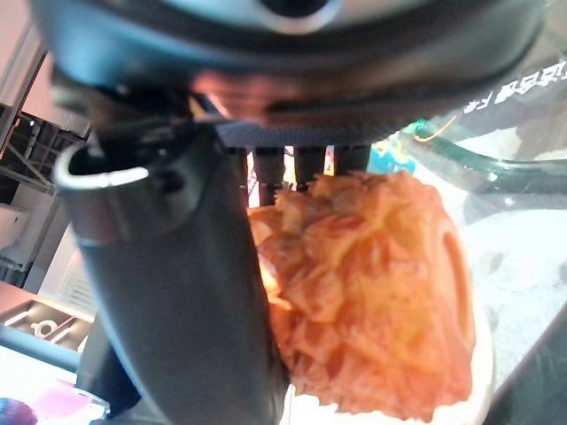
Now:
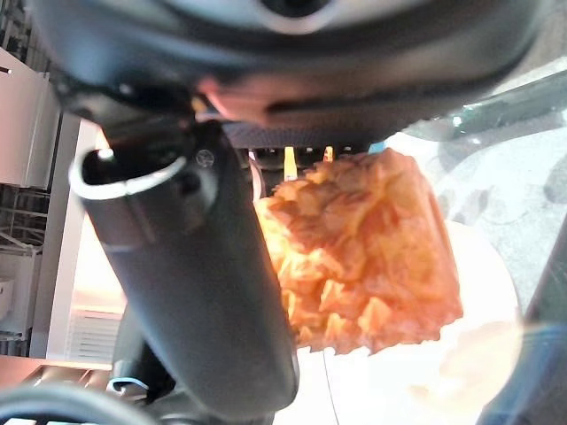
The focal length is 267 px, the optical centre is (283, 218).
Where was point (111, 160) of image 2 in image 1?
moved
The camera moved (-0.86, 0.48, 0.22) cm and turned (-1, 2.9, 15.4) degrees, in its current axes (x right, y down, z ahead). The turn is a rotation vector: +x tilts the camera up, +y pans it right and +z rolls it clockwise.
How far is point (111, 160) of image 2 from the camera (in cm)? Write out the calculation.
Same point in image 1: it moved, so can't triangulate
Estimated depth ≈ 5.2 cm
